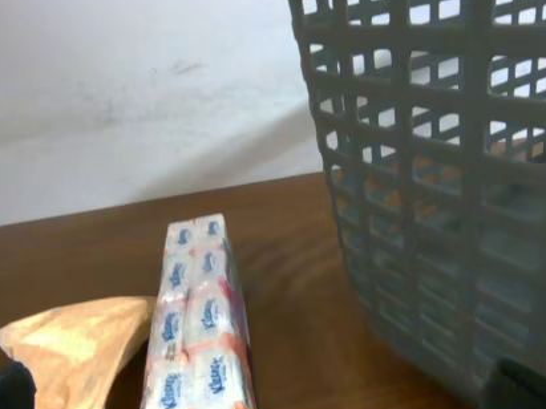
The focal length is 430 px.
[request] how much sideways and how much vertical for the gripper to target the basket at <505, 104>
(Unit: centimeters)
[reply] Right 7.7 centimetres; up 4.8 centimetres.
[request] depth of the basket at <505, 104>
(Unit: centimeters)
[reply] Approximately 14.3 centimetres.
